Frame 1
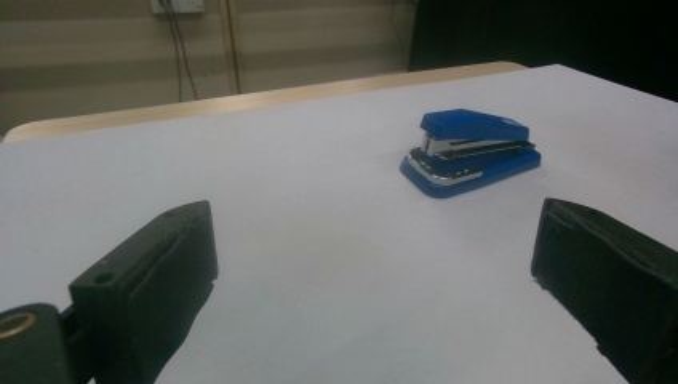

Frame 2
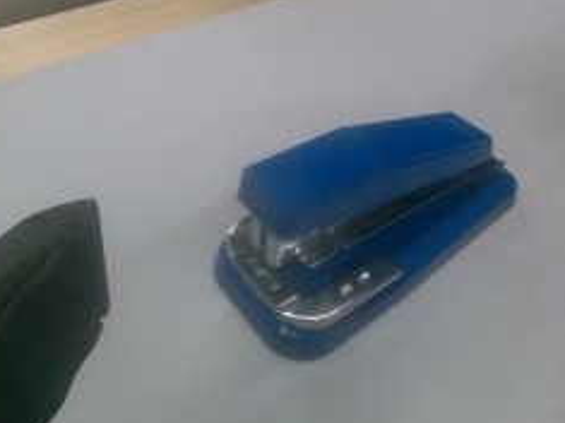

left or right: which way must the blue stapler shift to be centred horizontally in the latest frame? left
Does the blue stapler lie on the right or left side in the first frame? right
